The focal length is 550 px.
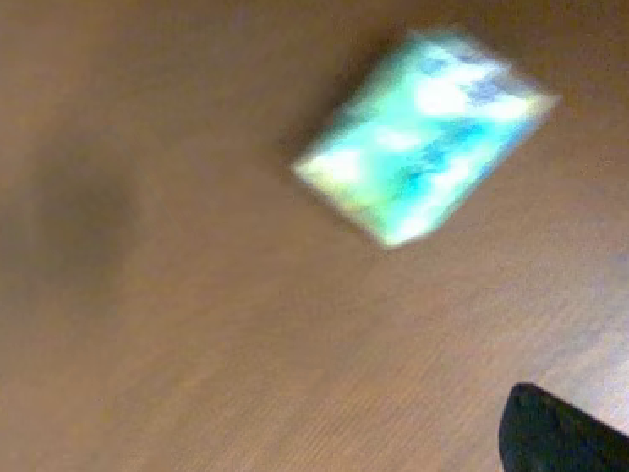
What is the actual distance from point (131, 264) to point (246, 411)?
0.283 feet

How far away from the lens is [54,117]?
256 mm

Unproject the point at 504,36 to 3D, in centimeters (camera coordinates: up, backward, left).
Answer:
(8.5, -24.4, -7.9)

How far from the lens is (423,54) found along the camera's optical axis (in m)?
0.23

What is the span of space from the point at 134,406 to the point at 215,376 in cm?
4.3

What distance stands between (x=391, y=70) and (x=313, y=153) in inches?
1.87

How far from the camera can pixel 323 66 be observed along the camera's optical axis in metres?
0.25

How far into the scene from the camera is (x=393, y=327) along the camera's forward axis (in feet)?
0.81

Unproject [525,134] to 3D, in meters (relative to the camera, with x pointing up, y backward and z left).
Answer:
(0.042, -0.244, -0.086)

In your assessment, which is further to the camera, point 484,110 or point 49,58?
point 49,58

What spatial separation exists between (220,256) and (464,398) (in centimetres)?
12.0

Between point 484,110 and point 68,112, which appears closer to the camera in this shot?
point 484,110

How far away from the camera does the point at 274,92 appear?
0.818ft

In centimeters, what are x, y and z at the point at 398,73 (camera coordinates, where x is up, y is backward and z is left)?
(6.8, -23.4, -3.4)

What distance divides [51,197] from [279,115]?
0.393ft

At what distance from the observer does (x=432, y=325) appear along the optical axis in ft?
0.81

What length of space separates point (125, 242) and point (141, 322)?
0.127 ft

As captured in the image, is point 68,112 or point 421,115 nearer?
point 421,115

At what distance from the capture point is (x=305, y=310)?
0.25 m

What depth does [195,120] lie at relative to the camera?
0.25 metres

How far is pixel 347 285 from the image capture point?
0.813ft
